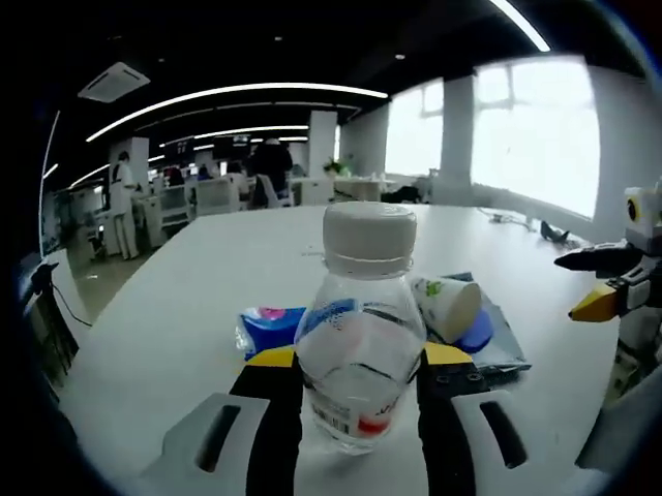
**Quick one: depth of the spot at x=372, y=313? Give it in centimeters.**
Estimated at 7.3 centimeters.

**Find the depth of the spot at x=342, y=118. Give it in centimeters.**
Roughly 562.6 centimeters from the viewpoint.

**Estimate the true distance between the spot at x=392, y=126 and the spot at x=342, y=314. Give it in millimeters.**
My estimate is 4833 millimeters.

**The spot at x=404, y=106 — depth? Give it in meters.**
I'd estimate 3.527 meters.

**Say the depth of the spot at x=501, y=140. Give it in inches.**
The spot at x=501, y=140 sits about 76.2 inches away.

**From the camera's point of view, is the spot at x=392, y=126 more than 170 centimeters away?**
Yes.

